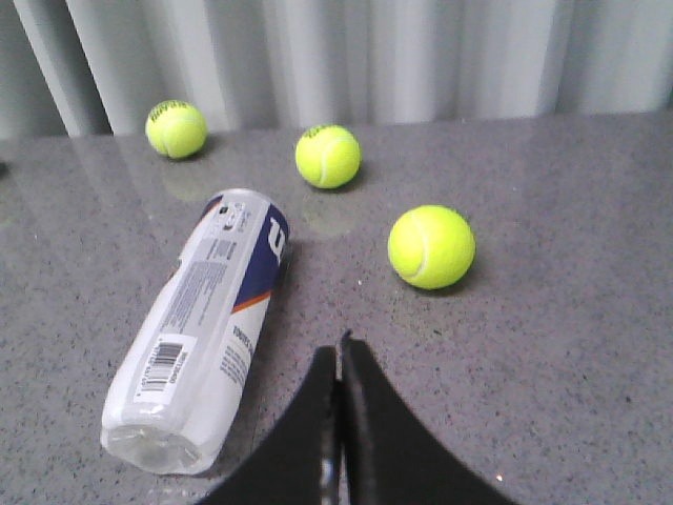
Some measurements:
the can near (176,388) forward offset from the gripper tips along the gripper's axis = 14 centimetres.
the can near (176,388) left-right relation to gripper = Left.
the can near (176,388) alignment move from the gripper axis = Left: 9 centimetres, down: 10 centimetres.
